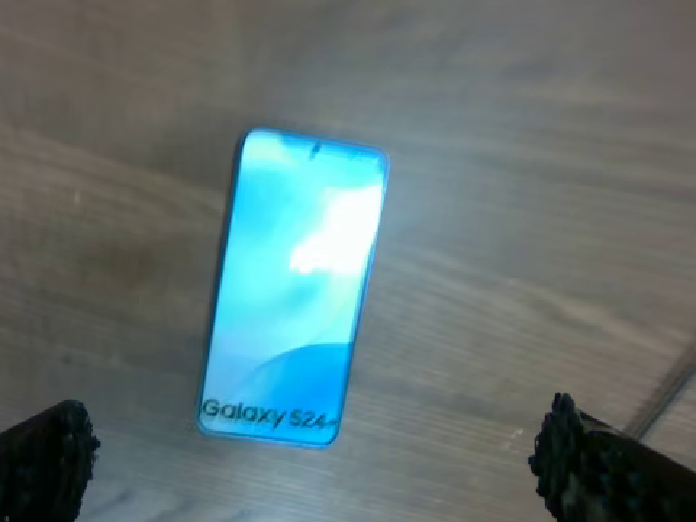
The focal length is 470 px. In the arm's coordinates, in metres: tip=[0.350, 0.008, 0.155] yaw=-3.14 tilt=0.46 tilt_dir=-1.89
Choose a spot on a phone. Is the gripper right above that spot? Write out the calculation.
Phone: at (293, 283)
Spot straight below the gripper: (276, 321)
Gap right in the picture ≈ 0.009 m
Gap up in the picture ≈ 0.020 m
Picture right, in the arm's axes = (cos(yaw), sin(yaw)) = (cos(-3.14), sin(-3.14)) = (-1.000, -0.002)
Picture up, in the arm's axes = (-sin(yaw), cos(yaw)) = (0.002, -1.000)
Move = gap right × picture right + gap up × picture up = 0.009 × (-1.000, -0.002) + 0.020 × (0.002, -1.000) = (-0.009, -0.020) m
Goal = tip + move = (0.350, 0.008) + (-0.009, -0.020) = (0.341, -0.012) m
Distance to move = √((-0.009)² + (-0.020)²) = 0.022 m
Lined up (within 0.02 m)? 0.022 ≥ 0.02, so no
